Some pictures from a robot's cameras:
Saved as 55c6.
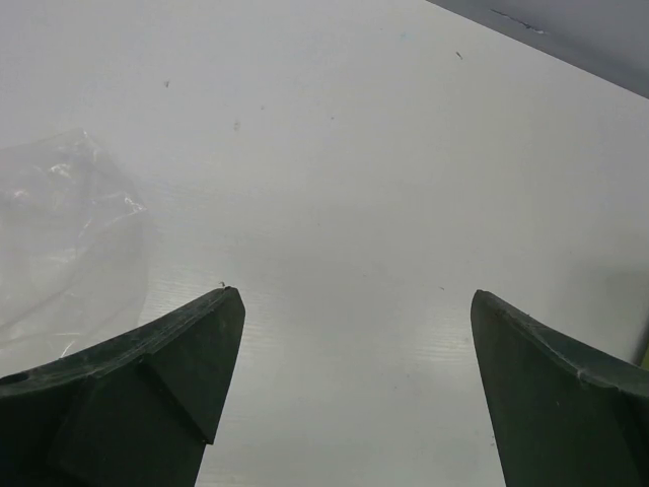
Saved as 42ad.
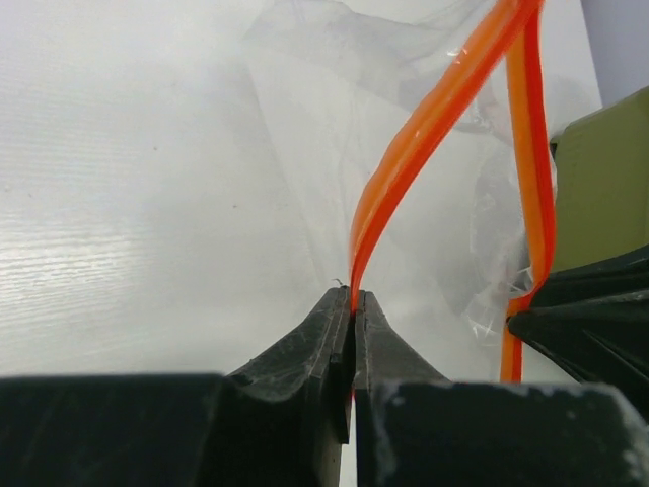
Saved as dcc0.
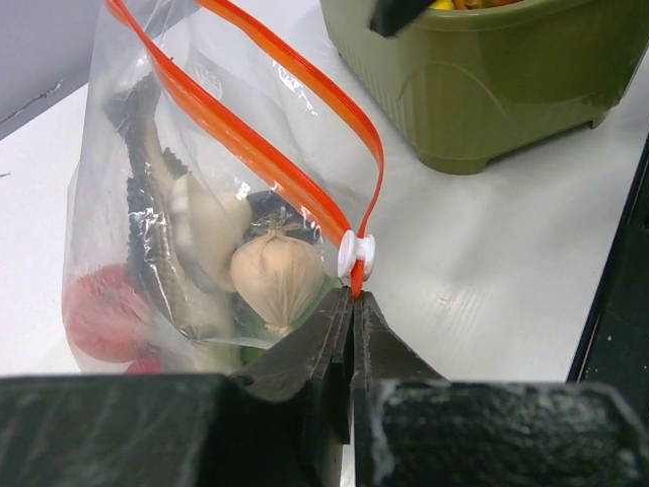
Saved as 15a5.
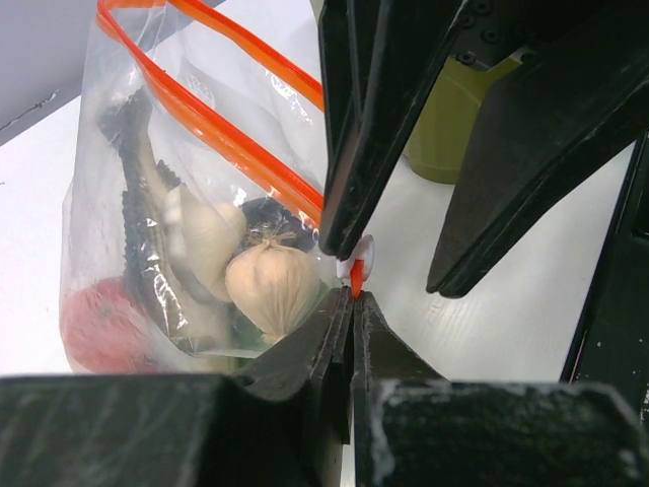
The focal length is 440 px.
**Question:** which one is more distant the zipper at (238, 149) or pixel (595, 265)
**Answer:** pixel (595, 265)

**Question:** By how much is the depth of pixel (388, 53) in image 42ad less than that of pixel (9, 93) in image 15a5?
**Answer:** 178mm

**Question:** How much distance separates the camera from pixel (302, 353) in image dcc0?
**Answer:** ~90mm

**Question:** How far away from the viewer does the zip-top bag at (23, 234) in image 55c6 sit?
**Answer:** ~365mm

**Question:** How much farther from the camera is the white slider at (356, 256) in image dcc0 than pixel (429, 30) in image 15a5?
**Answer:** 52mm

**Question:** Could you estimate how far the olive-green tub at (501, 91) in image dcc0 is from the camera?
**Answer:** ~341mm

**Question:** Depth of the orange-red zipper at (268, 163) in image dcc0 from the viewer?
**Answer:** ~166mm

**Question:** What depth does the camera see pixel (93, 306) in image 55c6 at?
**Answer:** ~365mm

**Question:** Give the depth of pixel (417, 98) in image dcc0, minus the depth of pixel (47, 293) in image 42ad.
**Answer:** 84mm

